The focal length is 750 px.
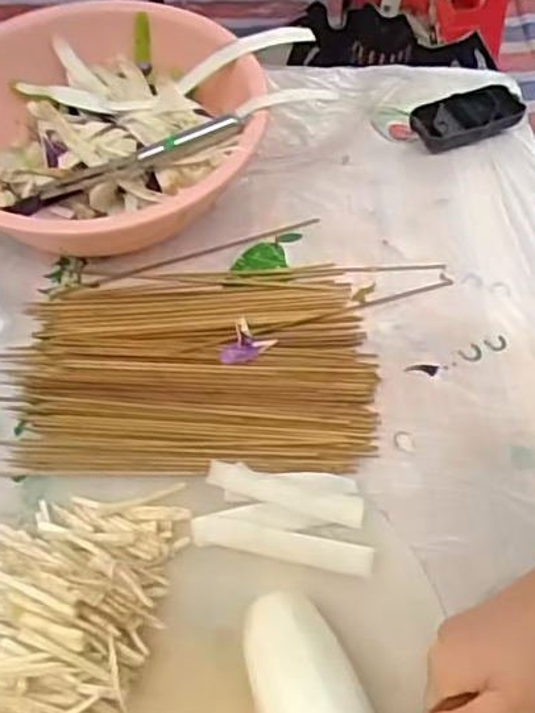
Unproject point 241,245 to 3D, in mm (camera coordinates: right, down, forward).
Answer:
(-23, -98, 653)

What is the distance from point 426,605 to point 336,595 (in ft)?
0.19

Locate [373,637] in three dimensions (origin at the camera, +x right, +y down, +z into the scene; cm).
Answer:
(6.6, 17.6, 48.4)

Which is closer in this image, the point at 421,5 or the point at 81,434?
the point at 81,434

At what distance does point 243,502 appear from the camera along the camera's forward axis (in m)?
0.52

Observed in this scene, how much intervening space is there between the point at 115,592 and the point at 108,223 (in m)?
0.26

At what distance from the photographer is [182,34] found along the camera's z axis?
697 millimetres

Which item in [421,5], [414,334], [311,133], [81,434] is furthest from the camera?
[421,5]

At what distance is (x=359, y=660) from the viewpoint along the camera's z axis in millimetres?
479

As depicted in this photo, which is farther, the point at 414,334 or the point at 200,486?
the point at 414,334

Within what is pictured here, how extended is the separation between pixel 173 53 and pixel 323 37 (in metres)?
0.64

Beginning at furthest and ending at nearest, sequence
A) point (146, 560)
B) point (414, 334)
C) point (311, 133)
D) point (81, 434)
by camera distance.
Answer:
point (311, 133) > point (414, 334) > point (81, 434) > point (146, 560)

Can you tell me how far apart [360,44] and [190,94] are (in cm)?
74.3

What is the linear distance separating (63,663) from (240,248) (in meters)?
0.36

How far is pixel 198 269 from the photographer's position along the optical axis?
25.00 inches

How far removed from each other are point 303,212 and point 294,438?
0.739ft

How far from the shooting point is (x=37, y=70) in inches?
27.03

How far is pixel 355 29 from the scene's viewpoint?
4.222 feet

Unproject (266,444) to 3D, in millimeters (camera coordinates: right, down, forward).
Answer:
(-1, 63, 547)

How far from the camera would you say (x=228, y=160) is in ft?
1.92

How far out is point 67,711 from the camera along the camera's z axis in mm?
433

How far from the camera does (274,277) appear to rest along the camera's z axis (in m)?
0.63

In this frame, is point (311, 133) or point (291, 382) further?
point (311, 133)
